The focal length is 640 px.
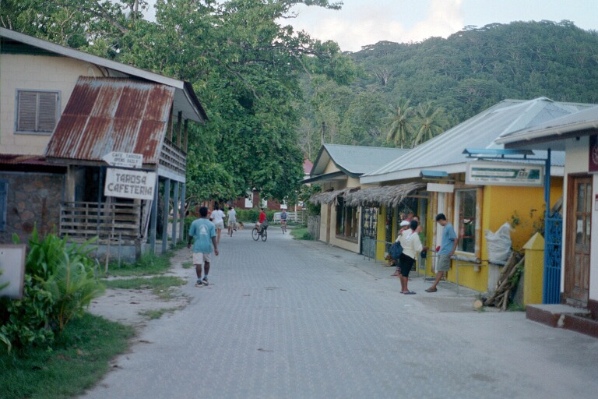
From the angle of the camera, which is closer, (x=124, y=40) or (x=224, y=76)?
(x=124, y=40)

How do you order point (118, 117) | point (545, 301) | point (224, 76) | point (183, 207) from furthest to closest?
point (224, 76) → point (183, 207) → point (118, 117) → point (545, 301)

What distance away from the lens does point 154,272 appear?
16.3 metres

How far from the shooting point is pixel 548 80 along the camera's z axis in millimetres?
74875

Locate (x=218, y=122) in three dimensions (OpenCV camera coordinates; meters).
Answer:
(-3.79, -3.61, 30.05)

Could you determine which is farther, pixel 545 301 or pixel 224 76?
pixel 224 76

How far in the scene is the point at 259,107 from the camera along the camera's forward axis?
3509 centimetres

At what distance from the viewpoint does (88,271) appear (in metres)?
8.15

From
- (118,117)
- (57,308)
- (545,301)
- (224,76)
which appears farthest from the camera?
(224,76)

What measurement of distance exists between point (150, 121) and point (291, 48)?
20.1m

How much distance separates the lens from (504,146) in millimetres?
12008

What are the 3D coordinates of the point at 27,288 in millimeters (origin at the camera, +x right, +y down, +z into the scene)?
(-2988, 982, 7027)

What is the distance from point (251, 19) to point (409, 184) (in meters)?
18.1

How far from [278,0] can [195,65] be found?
971 centimetres

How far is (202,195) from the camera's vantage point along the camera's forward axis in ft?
107

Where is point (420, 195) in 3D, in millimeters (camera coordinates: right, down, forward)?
(3459, -100, 18234)

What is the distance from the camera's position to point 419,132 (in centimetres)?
6250

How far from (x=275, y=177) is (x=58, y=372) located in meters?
32.9

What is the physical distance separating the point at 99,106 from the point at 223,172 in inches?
590

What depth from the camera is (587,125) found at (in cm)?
906

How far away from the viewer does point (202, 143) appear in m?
29.0

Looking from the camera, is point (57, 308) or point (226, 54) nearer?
point (57, 308)

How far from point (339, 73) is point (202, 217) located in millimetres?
22460
